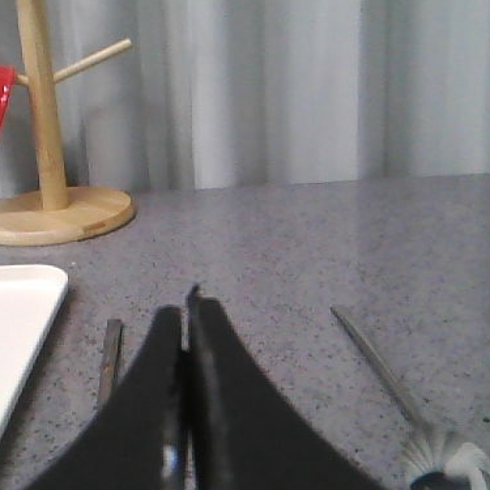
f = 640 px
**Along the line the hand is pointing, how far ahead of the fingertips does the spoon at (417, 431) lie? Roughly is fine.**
5 in in the pointing direction.

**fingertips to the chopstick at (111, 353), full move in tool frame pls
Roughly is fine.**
About 2 in left, 6 in down and 8 in forward.

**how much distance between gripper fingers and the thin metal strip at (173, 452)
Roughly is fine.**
Estimated at 2 in.

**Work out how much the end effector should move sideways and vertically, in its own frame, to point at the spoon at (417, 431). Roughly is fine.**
In the gripper's frame, pointing the fingers straight at the spoon at (417, 431) calls for a shift of 4 in right and 5 in down.

